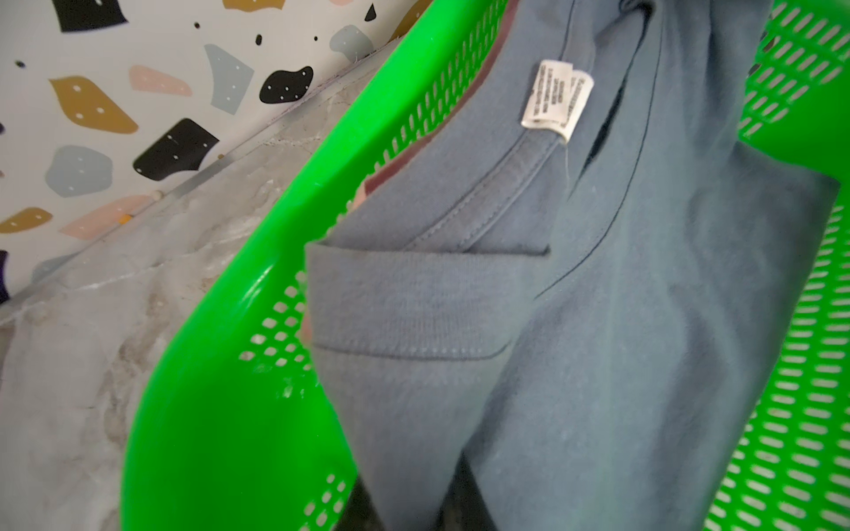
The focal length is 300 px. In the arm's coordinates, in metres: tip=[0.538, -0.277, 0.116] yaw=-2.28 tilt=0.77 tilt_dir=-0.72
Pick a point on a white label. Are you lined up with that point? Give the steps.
White label: at (557, 98)
Spot straight below the gripper: (420, 441)
Gap right in the picture ≈ 0.048 m
Gap up in the picture ≈ 0.106 m
Picture right, in the arm's axes = (cos(yaw), sin(yaw)) = (cos(-2.28), sin(-2.28)) = (-0.651, -0.759)
Picture up, in the arm's axes = (-sin(yaw), cos(yaw)) = (0.759, -0.651)
Move = gap right · picture right + gap up · picture up = 0.048 · (-0.651, -0.759) + 0.106 · (0.759, -0.651) = (0.049, -0.105) m
Target = tip + move = (0.538, -0.277) + (0.049, -0.105) = (0.587, -0.382) m
Length of the move = √(0.049² + (-0.105)²) = 0.116 m
Lined up (within 0.02 m)? 0.116 ≥ 0.02, so no
